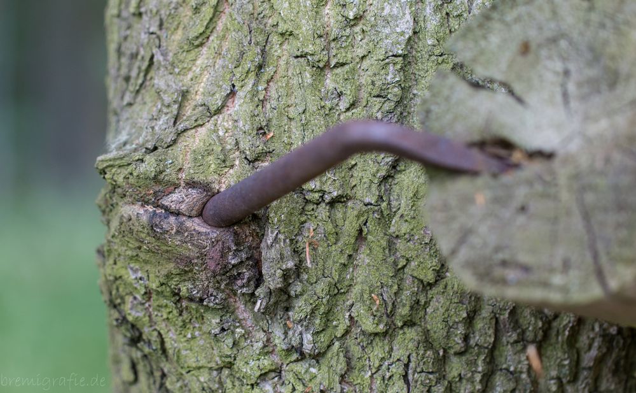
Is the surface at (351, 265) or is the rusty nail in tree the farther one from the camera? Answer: The surface at (351, 265).
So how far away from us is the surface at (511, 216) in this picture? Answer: 25.2 cm.
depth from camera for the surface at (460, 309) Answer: 35.9 cm.
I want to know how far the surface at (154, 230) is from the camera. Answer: 36.1 cm.
